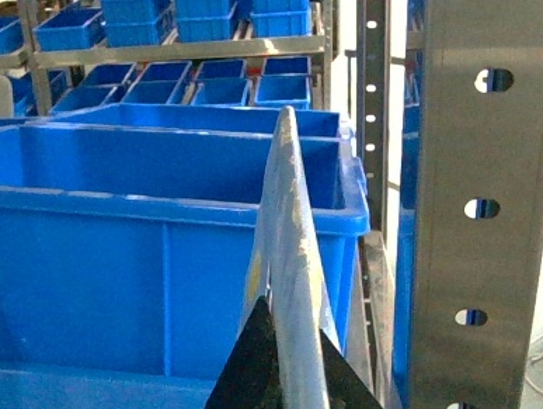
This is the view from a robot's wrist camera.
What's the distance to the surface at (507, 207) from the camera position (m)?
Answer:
0.221 meters.
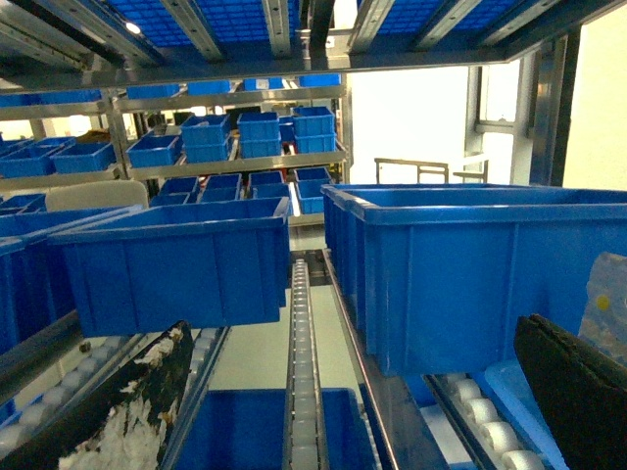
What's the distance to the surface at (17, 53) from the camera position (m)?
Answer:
0.805 meters.
